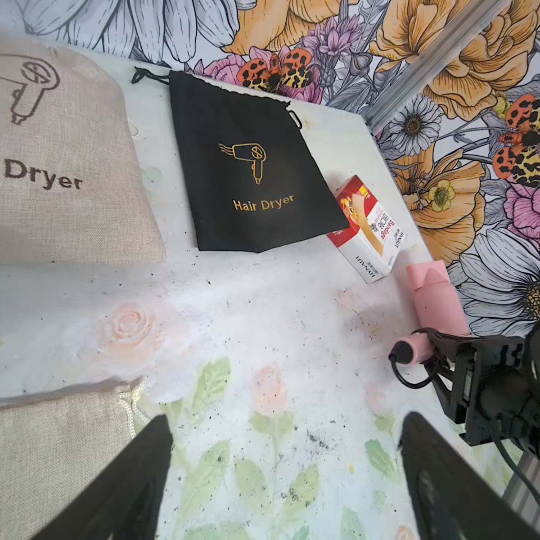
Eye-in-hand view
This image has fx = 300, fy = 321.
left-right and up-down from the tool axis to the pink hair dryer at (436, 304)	right 22.9 cm, down 18.3 cm
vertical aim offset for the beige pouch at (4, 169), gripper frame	up 4.8 cm
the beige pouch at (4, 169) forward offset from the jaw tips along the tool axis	14.4 cm
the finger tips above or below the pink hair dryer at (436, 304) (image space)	below
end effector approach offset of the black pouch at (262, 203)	34.2 cm
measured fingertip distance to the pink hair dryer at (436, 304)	44.4 cm
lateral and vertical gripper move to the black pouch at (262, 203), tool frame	left 3.9 cm, down 3.3 cm
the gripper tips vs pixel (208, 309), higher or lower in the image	lower
